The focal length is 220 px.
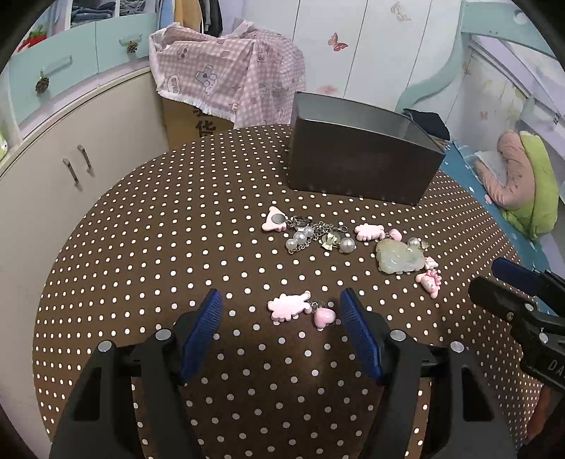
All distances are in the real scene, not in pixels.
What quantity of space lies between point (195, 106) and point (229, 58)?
27.9 centimetres

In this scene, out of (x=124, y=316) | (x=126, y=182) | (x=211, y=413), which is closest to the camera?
(x=211, y=413)

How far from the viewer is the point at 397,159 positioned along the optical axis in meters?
0.16

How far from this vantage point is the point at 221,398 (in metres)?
0.09

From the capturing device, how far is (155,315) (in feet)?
0.37

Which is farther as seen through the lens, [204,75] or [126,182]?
[204,75]

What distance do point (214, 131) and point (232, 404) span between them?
0.96m

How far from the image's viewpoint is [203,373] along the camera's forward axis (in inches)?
3.78

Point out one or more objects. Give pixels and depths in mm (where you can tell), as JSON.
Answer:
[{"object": "grey tin box", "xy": [360, 162], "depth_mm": 169}, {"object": "round brown dotted table", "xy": [141, 268], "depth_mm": 130}, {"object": "pearl chain", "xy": [301, 238]}, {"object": "pale jade pendant", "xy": [399, 258], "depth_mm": 148}, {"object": "heart", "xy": [324, 317], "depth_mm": 116}]

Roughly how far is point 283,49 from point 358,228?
1.14 meters

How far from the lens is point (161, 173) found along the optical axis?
0.20 m

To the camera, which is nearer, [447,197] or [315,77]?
[447,197]

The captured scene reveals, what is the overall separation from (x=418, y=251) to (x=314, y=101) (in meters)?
0.19

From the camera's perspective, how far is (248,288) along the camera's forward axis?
0.13 metres

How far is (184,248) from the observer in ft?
0.48

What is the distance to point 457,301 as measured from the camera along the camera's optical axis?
13.5 cm

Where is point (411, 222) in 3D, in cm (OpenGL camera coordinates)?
(12.4, 1.4, -18.7)

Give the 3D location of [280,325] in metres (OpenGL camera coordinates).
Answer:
(-0.002, -0.051, -0.119)
